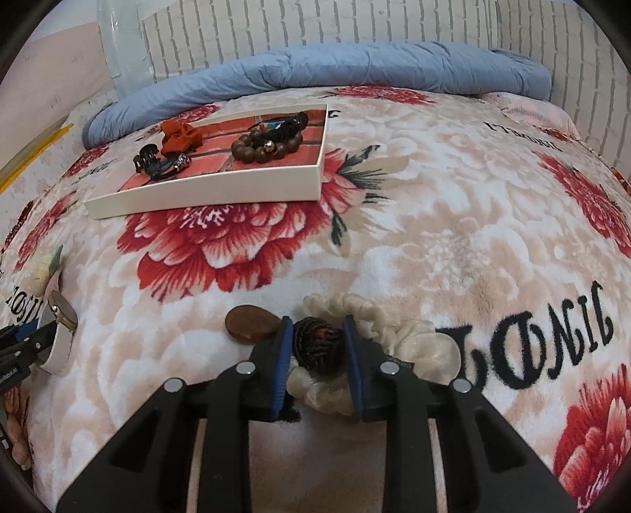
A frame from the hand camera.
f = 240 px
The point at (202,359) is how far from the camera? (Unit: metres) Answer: 0.121 m.
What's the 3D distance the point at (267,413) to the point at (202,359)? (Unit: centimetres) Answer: 7.7 cm.
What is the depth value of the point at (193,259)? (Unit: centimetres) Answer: 17.4 cm.
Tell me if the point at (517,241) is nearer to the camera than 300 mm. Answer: Yep.
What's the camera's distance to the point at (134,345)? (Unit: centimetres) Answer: 12.4 cm.
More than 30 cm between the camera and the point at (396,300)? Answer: Nope.
